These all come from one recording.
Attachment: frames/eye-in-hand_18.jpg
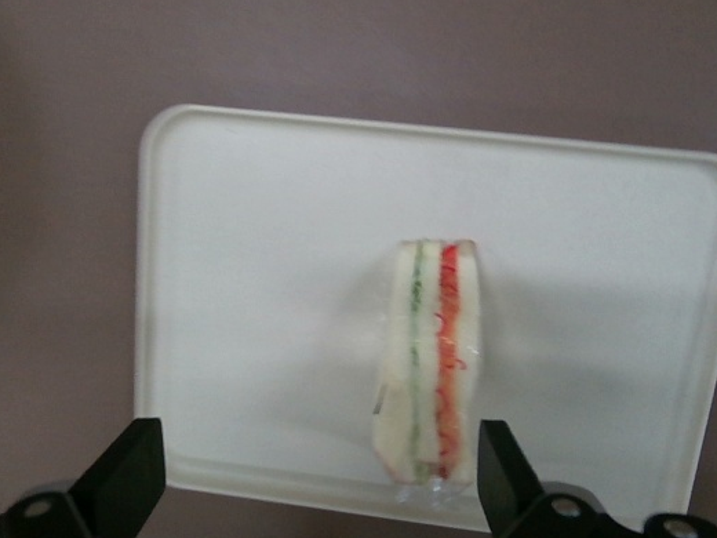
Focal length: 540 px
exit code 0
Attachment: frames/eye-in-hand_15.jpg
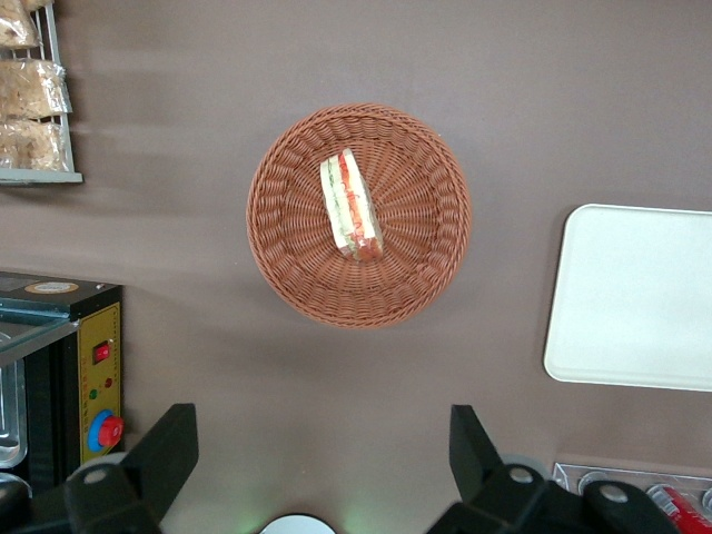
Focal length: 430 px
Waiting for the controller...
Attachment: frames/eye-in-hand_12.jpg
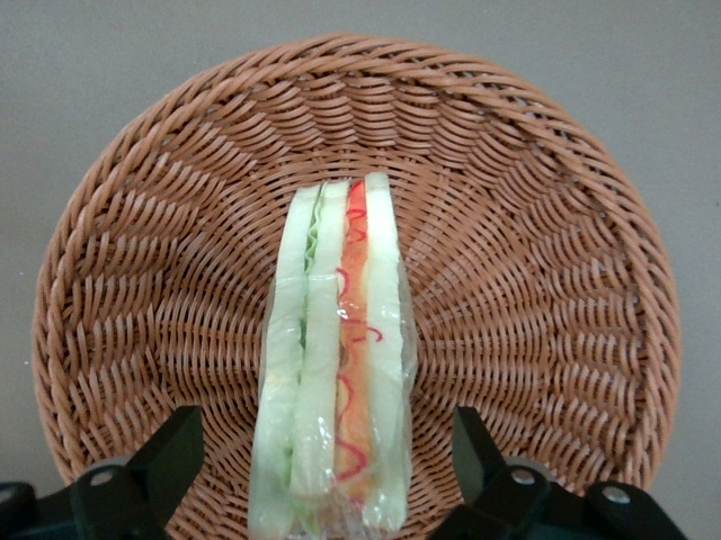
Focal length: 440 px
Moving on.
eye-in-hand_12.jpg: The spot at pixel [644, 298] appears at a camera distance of nineteen centimetres.
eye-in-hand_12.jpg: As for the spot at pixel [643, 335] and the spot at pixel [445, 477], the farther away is the spot at pixel [445, 477].
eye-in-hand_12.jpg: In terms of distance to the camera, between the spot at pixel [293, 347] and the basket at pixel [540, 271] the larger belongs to the basket at pixel [540, 271].
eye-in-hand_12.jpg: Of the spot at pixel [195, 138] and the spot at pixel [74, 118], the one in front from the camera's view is the spot at pixel [195, 138].
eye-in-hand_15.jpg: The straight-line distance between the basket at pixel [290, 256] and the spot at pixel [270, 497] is forty-one centimetres.
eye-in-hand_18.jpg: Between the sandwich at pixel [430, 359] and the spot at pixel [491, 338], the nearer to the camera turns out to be the sandwich at pixel [430, 359].
